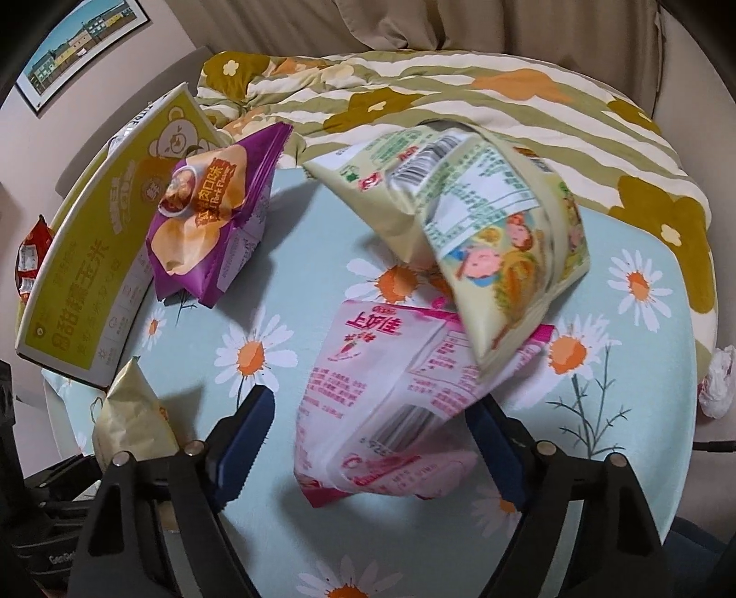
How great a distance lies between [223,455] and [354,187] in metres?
0.107

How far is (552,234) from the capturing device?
77 mm

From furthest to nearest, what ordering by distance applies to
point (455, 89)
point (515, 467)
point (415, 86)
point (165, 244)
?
point (415, 86) > point (455, 89) > point (165, 244) > point (515, 467)

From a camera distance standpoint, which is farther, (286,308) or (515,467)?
(286,308)

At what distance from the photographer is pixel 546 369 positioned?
11.4 cm

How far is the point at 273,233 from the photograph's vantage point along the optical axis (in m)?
0.195

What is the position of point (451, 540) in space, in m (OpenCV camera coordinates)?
(0.038, 0.104, 0.095)

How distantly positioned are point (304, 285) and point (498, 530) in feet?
0.562

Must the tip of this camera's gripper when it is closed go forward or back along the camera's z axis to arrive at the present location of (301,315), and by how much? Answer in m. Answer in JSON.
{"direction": "forward", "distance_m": 0.032}

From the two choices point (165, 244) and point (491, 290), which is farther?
point (165, 244)

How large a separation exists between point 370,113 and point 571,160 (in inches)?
18.18

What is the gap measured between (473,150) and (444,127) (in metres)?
0.024

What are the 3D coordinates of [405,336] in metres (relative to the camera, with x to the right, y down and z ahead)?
(0.013, 0.008, 0.104)

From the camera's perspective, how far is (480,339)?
2.65 inches

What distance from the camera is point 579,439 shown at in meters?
0.096

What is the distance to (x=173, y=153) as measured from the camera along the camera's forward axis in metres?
0.195

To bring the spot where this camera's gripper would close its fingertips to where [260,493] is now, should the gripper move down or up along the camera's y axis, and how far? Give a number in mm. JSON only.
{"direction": "down", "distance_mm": 62}

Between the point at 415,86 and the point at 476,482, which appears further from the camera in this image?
the point at 415,86

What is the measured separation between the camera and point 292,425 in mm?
136

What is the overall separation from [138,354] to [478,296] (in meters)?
0.273

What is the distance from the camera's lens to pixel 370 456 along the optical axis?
0.069 m

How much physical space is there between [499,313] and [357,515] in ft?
0.369

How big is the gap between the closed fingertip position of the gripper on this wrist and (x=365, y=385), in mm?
39

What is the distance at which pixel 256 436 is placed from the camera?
9.0 cm

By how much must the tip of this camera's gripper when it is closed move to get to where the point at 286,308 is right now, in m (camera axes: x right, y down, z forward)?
(-0.051, -0.040, 0.036)

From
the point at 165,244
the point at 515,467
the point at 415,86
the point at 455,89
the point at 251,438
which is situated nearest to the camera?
the point at 515,467

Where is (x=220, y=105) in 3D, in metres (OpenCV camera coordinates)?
(-0.604, -0.848, 0.792)
